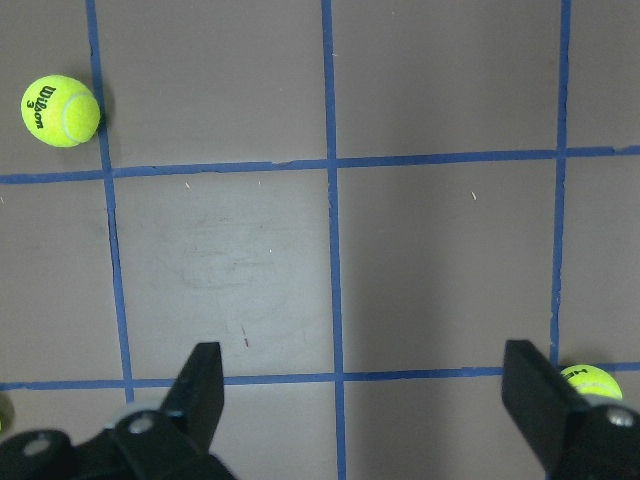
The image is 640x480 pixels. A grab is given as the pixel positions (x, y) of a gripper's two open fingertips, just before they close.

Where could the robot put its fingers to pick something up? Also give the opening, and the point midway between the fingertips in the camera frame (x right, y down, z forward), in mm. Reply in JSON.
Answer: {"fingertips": [[59, 156], [71, 67]], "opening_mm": 86, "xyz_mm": [-253, -121, 450]}

